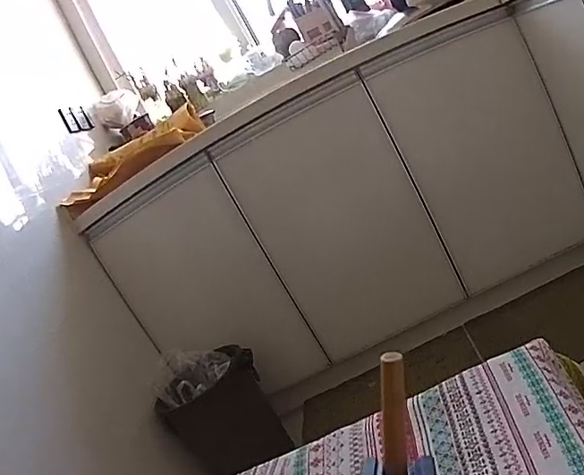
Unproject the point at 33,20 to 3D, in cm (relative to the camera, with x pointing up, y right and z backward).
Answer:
(78.0, -91.8, -166.7)

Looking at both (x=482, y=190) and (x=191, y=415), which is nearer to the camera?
(x=191, y=415)

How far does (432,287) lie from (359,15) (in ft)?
2.962

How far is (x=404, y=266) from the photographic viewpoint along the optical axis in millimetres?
1365

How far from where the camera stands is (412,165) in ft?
4.266

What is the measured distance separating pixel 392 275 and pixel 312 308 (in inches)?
8.64

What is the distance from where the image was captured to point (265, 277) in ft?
4.581

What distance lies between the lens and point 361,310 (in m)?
1.406

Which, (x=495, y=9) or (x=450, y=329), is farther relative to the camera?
(x=450, y=329)

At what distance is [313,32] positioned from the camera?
173.0 cm

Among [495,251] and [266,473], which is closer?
[266,473]

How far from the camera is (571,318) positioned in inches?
46.04

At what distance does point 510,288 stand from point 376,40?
72.4cm

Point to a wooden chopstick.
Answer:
(393, 411)

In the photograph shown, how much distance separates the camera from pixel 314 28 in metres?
1.731

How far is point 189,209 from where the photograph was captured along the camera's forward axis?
1.363m

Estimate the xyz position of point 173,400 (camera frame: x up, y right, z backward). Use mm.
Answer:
(-392, -305, -1318)

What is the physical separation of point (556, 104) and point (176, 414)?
3.812ft
